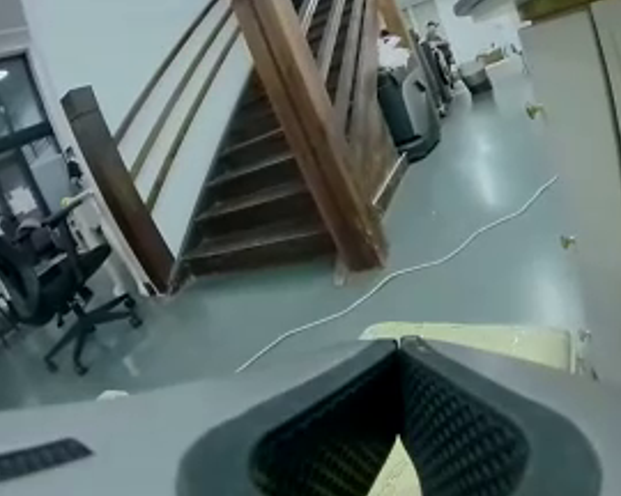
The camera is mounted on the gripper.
The spot at 210,138 sits 2.6 metres from the camera.
Of the spot at 458,127 and the spot at 100,237, the one nearer the lens is the spot at 100,237.
The spot at 208,125 lies at roughly 2.6 metres from the camera.
From where the picture was taken, the spot at 336,132 is about 1.2 metres away.
